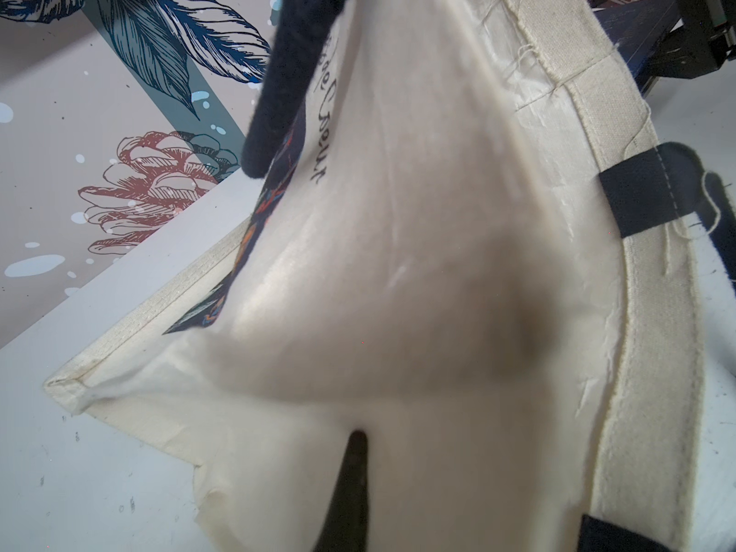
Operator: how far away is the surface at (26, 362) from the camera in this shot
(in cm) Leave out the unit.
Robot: 41.4
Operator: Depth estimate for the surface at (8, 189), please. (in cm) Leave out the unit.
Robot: 40.9
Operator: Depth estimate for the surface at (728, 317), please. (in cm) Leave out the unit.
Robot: 20.9
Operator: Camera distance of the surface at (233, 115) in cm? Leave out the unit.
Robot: 53.9
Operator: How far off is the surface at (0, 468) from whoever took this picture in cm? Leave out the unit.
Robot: 32.3
